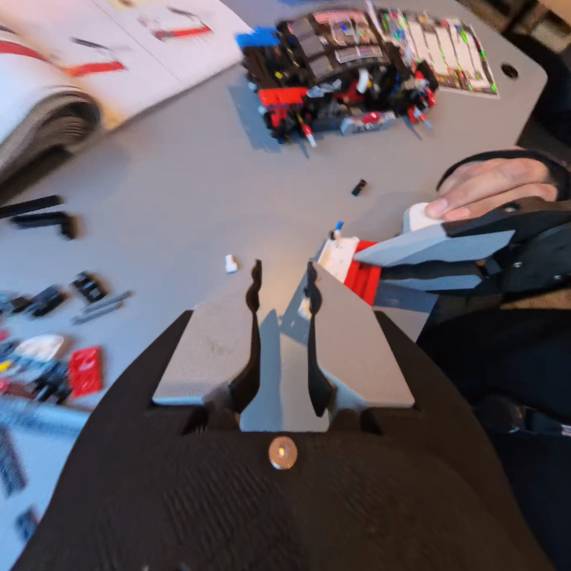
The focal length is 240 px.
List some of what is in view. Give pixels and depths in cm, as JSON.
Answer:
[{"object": "open instruction booklet", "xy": [92, 62], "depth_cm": 24.3}, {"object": "blue pin", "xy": [339, 225], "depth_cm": 22.7}, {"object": "grey table", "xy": [185, 185], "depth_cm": 23.4}]

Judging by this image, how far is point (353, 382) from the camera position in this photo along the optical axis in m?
0.068

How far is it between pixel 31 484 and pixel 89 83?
1.113 feet

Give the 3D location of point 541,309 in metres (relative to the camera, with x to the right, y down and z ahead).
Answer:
(0.282, 0.027, 0.264)

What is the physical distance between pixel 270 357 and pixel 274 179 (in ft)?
0.599

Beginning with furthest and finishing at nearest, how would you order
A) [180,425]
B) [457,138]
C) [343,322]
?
1. [457,138]
2. [343,322]
3. [180,425]

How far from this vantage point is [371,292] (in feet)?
0.616

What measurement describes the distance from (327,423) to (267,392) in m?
0.058

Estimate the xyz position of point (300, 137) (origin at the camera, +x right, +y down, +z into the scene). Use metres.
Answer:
(0.017, -0.172, 0.278)

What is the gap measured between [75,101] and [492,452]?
315 millimetres

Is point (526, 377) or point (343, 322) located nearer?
point (343, 322)

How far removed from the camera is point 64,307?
0.187 metres

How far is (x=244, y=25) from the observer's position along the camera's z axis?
303mm

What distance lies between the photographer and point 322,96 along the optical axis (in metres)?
0.233

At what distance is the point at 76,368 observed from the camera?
0.174m

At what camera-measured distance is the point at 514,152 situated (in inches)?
7.32

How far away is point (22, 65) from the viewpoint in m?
0.176

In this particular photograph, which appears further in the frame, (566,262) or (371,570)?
(566,262)
